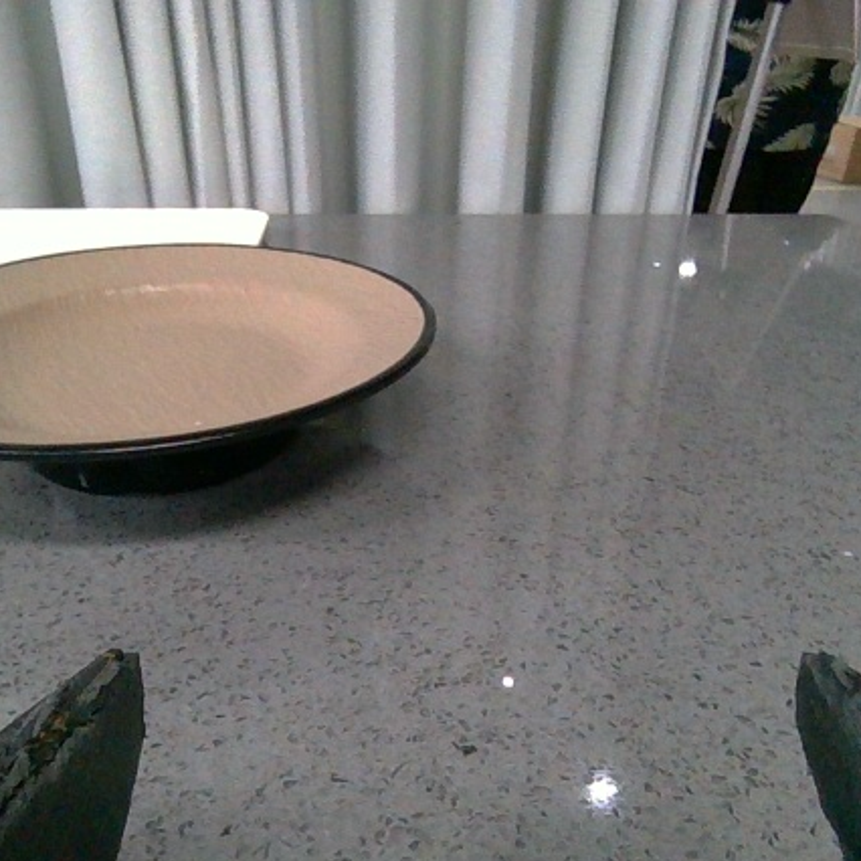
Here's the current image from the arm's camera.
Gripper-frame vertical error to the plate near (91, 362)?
The gripper's vertical error to the plate near (91, 362), expressed in its own frame, is 0.058 m down.

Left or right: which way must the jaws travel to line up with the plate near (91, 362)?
From the hand's current position, the plate near (91, 362) is to the left.

